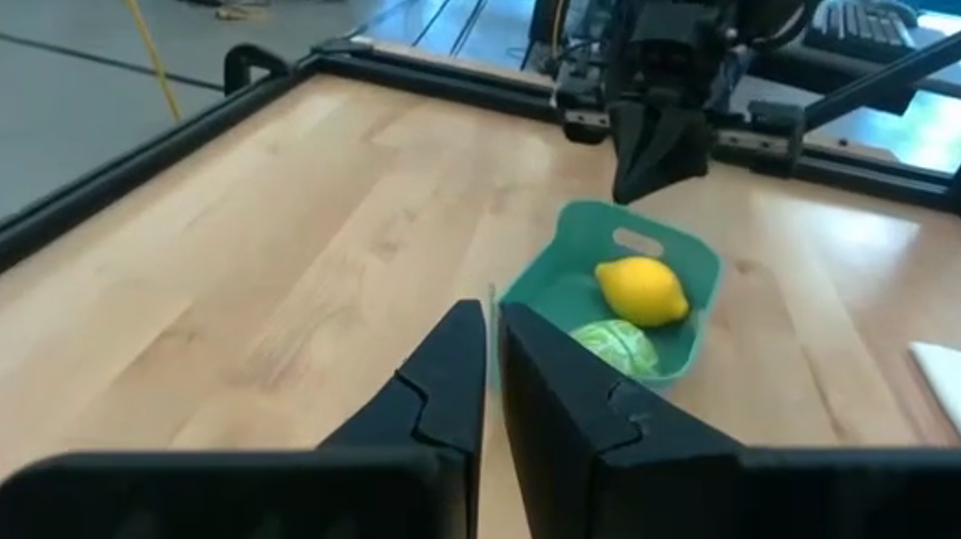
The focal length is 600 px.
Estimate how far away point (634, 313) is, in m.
0.361
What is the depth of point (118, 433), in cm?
26.7
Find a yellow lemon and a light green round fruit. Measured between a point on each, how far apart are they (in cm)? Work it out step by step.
Yellow lemon: at (639, 280), depth ≈ 36.0 cm
Light green round fruit: at (610, 339), depth ≈ 30.4 cm
Offset in the image plane ≈ 4.2 cm
Depth offset = 36.0 − 30.4 = 5.6 cm
Distance = √(offset in the image plane² + depth offset²) = √(4.2² + 5.6²) = 7.0 cm
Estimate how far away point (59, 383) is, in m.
0.285
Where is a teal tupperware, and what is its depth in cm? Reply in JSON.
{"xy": [556, 289], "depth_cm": 39.3}
